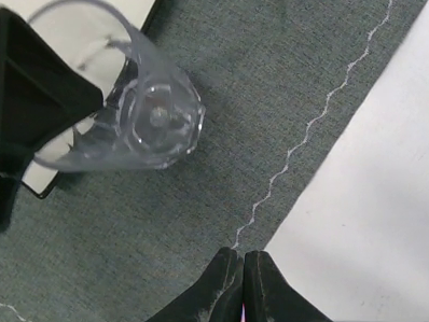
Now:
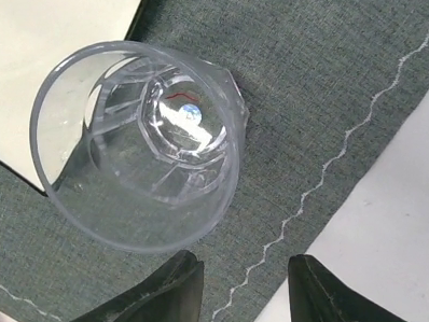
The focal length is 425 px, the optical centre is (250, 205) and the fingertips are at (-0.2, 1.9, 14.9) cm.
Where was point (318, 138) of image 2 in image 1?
[266, 157]
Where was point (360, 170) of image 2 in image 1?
[300, 184]
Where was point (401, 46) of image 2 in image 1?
[327, 85]
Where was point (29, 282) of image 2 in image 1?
[15, 288]
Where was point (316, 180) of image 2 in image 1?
[264, 192]
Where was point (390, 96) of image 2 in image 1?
[321, 122]
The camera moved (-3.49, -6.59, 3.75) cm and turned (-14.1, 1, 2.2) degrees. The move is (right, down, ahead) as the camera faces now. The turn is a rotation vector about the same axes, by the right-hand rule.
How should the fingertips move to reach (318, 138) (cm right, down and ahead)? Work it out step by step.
In image 1: (266, 157)
Lens distortion: small
With the camera's turn undone = (266, 157) rotated by (14.1, -1, -2.2) degrees = (255, 45)
Shift in y = 45 - 138 = -93 px
Pixels from centre = 45 - 205 = -160 px
Depth = (focal length * move down - pixels from centre * move ahead) / shift = (425 * (-6.59) - (-160) * 3.75) / (-93) = (-2800.75 - (-600)) / (-93) = -2200.75 / (-93) = 23.7 cm
Right of the camera = (x - centre x) * depth / focal length = (318 - 250) * 23.7 / 425 = 3.8 cm
Down from the camera = (y - centre y) * depth / focal length = (138 - 205) * 23.7 / 425 = -3.7 cm
Offset = (right, down, depth) - fingertips = (3.8, -3.7, 23.7) - (-0.2, 1.9, 14.9) = (4.0, -5.6, 8.8) cm
Between the fingers? no
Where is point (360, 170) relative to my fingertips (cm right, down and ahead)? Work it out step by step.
In image 1: (300, 184)
Lens distortion: small
With the camera's turn undone = (300, 184) rotated by (14.1, -1, -2.2) degrees = (292, 74)
Shift in y = 74 - 170 = -96 px
Pixels from centre = 74 - 205 = -131 px
Depth = (focal length * move down - pixels from centre * move ahead) / shift = (425 * (-6.59) - (-131) * 3.75) / (-96) = (-2800.75 - (-491.25)) / (-96) = -2309.5 / (-96) = 24.1 cm
Right of the camera = (x - centre x) * depth / focal length = (360 - 250) * 24.1 / 425 = 6.2 cm
Down from the camera = (y - centre y) * depth / focal length = (170 - 205) * 24.1 / 425 = -2.0 cm
Offset = (right, down, depth) - fingertips = (6.2, -2.0, 24.1) - (-0.2, 1.9, 14.9) = (6.4, -3.9, 9.2) cm
Between the fingers? no
